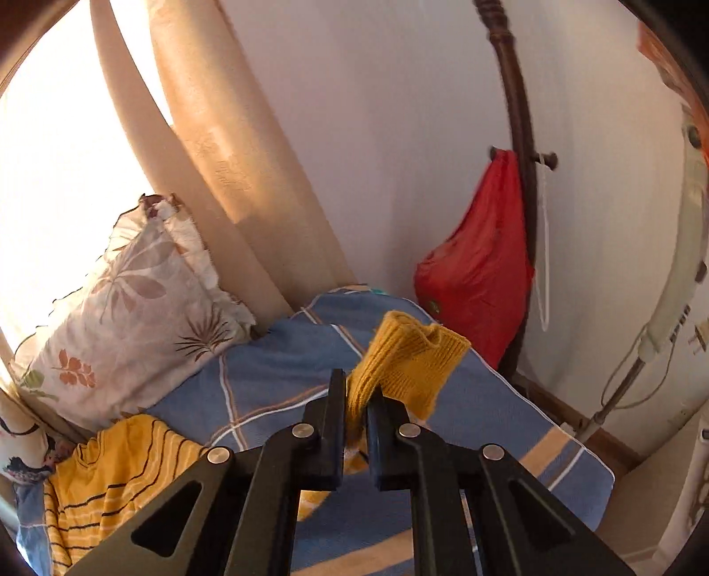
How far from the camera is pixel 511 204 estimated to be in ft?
1.25

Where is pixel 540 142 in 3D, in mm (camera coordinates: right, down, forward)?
(351, -298, 342)

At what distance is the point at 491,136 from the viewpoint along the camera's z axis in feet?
1.58

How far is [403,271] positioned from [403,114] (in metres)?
0.38

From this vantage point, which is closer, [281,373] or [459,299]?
[281,373]

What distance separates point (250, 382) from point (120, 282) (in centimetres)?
22.6

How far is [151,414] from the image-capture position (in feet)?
1.11

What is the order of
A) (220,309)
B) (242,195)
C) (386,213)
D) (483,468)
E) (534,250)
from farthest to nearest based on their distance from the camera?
1. (386,213)
2. (534,250)
3. (220,309)
4. (242,195)
5. (483,468)

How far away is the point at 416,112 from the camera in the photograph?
0.48 m

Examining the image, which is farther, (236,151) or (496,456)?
(236,151)

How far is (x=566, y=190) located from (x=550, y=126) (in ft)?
0.44

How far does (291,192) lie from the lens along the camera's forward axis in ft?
1.20

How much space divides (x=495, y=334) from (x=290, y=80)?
0.64 metres

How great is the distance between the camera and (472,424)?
23.5 centimetres

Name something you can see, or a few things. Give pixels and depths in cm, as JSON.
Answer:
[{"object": "red bag", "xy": [478, 261], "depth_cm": 43.3}, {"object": "bedspread", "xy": [275, 355], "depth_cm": 36.1}, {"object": "wooden stand", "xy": [518, 133], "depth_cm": 32.2}]

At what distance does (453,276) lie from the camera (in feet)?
1.52

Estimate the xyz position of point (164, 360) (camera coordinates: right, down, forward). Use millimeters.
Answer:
(-280, 85, 335)

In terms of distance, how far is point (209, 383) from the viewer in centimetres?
36.0
